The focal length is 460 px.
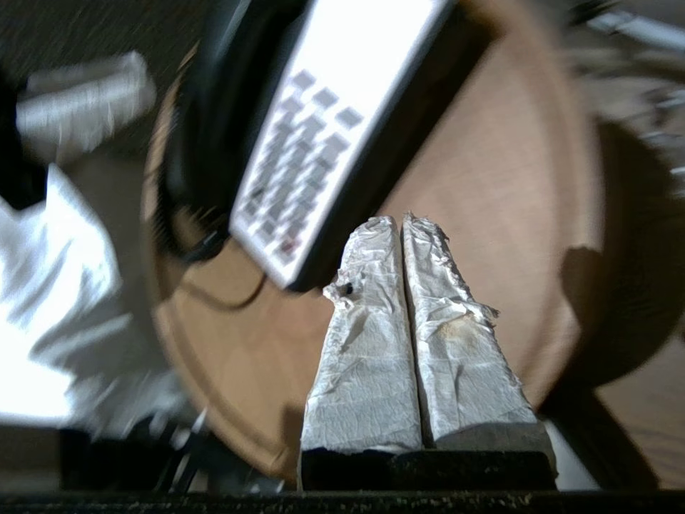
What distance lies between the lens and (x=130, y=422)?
0.733 metres

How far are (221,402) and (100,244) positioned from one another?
29.5 cm

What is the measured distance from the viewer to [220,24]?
0.915 feet

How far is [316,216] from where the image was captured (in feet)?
0.971

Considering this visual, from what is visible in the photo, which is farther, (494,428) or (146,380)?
(146,380)

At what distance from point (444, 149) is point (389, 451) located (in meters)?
0.231

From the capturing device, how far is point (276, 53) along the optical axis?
0.950 feet

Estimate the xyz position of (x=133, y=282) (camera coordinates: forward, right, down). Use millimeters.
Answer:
(661, -294, 36)

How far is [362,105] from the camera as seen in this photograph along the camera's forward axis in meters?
0.256

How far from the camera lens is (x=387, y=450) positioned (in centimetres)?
6.9

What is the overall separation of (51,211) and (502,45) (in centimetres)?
54.7

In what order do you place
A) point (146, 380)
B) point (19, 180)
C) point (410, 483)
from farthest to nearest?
point (146, 380), point (19, 180), point (410, 483)

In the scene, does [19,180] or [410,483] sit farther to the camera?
[19,180]

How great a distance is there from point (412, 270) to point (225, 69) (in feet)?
0.793

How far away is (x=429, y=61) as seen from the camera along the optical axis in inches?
9.25

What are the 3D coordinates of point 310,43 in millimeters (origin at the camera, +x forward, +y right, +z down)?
(271, -19, -124)

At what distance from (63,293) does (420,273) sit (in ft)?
2.028

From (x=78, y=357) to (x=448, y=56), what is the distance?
622 mm

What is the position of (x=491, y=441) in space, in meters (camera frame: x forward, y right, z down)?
(0.071, 0.023, 0.029)

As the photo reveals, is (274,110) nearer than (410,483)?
No

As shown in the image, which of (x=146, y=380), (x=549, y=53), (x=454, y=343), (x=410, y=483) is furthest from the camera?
(x=146, y=380)

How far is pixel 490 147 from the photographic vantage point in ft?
0.838

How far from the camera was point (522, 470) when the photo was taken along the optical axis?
0.218 ft
